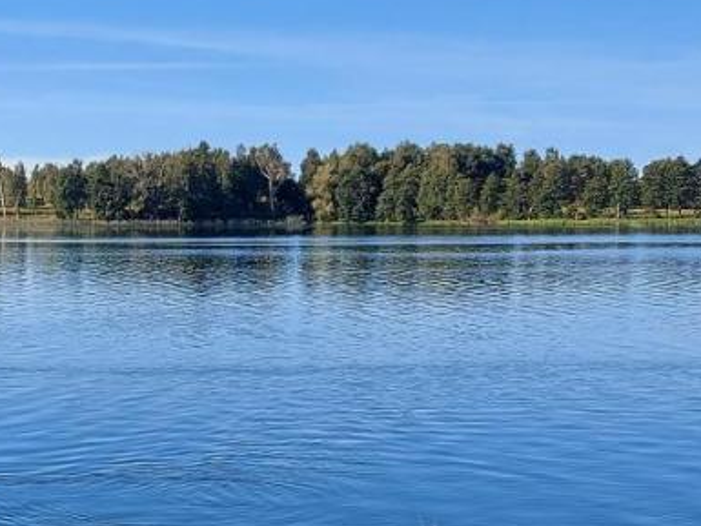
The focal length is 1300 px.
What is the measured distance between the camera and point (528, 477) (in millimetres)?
17665

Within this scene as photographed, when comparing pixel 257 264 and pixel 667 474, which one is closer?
pixel 667 474

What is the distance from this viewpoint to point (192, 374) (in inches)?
1049

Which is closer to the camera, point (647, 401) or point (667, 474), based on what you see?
point (667, 474)

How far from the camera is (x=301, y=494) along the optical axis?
16056mm

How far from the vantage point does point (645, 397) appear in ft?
82.5

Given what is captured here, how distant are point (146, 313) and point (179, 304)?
3735mm

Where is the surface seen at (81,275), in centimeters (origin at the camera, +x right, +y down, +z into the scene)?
(-1231, 52, 5874)

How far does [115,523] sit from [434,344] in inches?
750

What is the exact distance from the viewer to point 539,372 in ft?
92.6

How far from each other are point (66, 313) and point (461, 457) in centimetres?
2295

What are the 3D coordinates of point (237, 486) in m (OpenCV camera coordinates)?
(-1.41, 2.82, 16.32)

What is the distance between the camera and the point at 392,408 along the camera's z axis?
75.1 feet

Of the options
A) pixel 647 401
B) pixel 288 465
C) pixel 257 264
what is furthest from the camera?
pixel 257 264

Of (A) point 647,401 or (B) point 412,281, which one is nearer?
(A) point 647,401

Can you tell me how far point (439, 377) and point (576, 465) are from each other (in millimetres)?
8362

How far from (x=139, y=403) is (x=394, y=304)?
22.8 meters

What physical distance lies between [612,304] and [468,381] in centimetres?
2087

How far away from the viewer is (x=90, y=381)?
24962 mm

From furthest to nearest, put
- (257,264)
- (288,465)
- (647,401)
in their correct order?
(257,264) > (647,401) > (288,465)

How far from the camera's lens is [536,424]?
21698 millimetres

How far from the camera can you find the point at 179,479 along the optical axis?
16582 millimetres

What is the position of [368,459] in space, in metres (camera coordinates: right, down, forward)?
(0.23, 2.75, 18.42)
